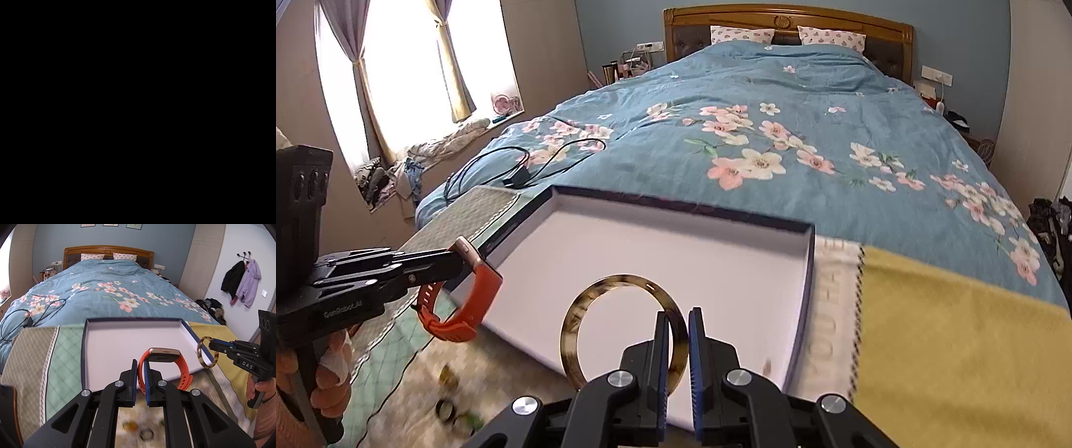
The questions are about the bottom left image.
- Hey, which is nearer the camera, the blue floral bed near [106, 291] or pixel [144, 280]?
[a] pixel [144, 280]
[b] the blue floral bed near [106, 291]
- [b]
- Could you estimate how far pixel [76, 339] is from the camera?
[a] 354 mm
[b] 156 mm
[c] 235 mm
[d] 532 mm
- [c]
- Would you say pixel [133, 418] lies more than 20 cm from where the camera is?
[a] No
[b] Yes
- [a]
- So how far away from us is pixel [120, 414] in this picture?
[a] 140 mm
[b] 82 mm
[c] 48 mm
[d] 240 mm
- [a]
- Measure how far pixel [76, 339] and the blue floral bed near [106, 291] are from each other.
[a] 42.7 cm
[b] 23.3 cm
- [a]
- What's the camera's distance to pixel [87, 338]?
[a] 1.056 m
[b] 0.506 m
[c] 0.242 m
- [c]
